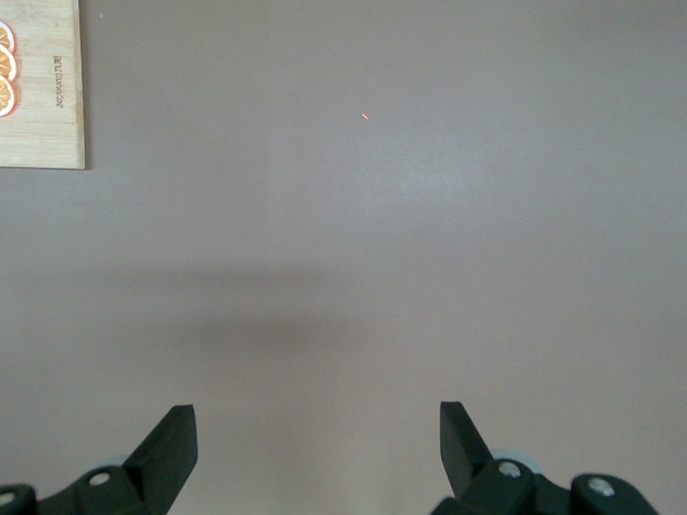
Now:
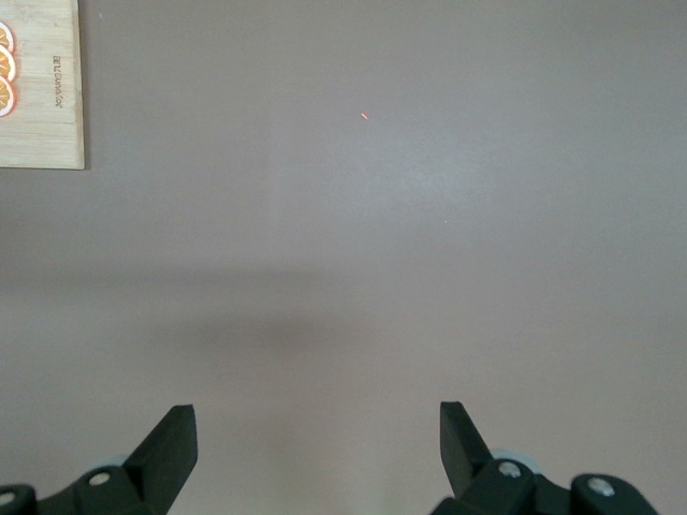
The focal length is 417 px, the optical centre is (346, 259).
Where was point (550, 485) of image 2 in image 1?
on the gripper
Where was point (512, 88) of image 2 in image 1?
[513, 89]
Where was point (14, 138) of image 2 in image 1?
[15, 138]
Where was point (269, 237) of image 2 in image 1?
[270, 237]
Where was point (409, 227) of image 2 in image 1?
[410, 228]
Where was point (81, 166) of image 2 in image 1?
[81, 166]
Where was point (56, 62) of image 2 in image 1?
[57, 62]
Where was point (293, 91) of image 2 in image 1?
[294, 91]
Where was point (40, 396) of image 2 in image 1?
[40, 396]
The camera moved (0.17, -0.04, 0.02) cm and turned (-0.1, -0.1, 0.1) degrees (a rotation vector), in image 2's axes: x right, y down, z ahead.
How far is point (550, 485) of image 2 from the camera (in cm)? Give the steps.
In image 1: it moves with the camera, so can't triangulate
Depth ~ 10.6 cm
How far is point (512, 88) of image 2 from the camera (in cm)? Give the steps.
In image 1: (513, 89)
Lens distortion: small
Corrected for the turn = (513, 89) rotated by (0.1, 0.1, -0.1) degrees = (514, 88)
Parallax in x = 514 - 512 = 2 px, too small to triangulate
Depth ~ 59.1 cm
